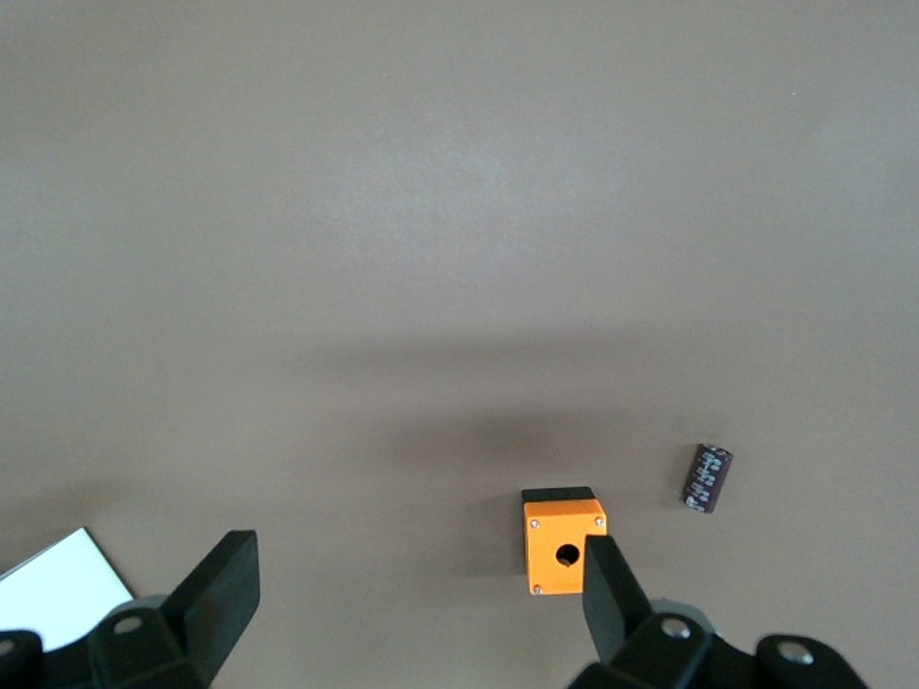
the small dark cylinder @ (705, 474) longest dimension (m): 0.067
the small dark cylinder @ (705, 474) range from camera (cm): 53.9
